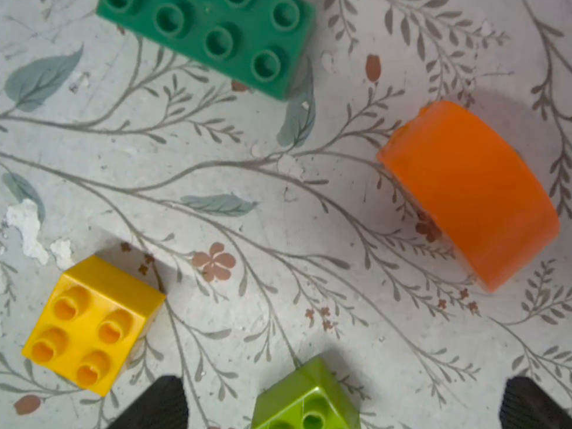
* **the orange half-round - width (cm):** 3.2
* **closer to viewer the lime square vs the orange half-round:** orange half-round
